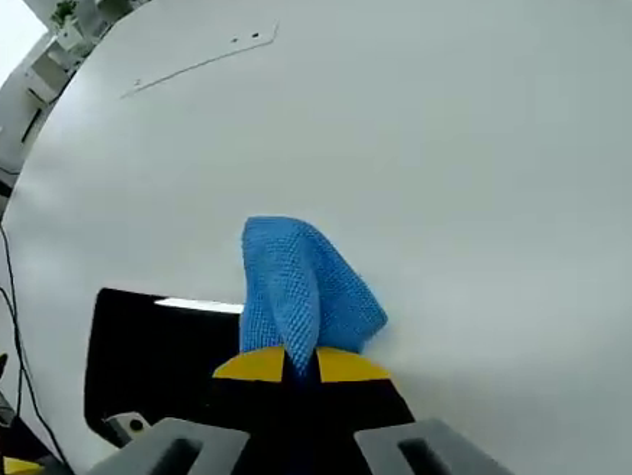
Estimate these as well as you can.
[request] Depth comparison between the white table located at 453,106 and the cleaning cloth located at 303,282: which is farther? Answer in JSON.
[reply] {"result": "white table"}
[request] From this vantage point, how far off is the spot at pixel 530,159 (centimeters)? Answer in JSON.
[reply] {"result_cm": 19.4}
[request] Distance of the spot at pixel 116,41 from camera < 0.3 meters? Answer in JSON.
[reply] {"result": false}
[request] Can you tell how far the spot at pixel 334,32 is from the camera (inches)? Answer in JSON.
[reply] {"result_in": 12.1}
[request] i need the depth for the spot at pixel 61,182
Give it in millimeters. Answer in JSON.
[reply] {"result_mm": 371}
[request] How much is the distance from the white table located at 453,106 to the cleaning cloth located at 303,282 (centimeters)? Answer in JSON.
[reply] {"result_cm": 21.7}
